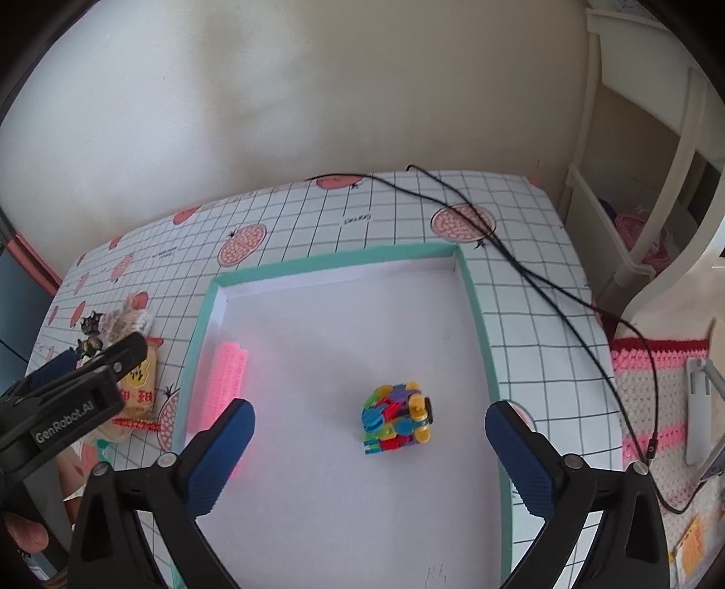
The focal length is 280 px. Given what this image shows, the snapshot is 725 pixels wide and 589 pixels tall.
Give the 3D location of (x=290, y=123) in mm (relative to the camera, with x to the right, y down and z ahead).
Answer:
(-118, -301, 341)

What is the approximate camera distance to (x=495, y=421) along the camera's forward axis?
0.300ft

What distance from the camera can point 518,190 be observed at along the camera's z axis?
0.28 m

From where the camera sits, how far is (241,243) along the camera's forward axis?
0.31 m

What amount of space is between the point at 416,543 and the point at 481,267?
8.94 inches

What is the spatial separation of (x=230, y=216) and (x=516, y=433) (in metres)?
0.42

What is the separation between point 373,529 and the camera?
0.14m

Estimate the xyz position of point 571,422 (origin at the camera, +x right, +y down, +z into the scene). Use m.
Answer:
(0.149, 0.076, 0.153)

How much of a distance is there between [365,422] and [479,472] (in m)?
0.08

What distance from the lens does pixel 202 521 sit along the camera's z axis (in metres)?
0.15

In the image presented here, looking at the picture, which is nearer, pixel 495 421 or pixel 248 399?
pixel 495 421

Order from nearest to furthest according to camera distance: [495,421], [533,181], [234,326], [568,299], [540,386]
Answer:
[495,421] → [540,386] → [568,299] → [234,326] → [533,181]

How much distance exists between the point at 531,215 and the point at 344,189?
0.762 feet

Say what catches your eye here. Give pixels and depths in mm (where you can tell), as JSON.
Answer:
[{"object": "black cable", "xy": [544, 290]}, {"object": "colourful block toy", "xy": [397, 419], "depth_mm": 147}]

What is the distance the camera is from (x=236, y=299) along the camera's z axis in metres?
0.26

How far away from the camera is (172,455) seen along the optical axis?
61 mm

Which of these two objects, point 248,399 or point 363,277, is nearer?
point 248,399

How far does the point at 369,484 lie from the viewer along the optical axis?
0.16 metres
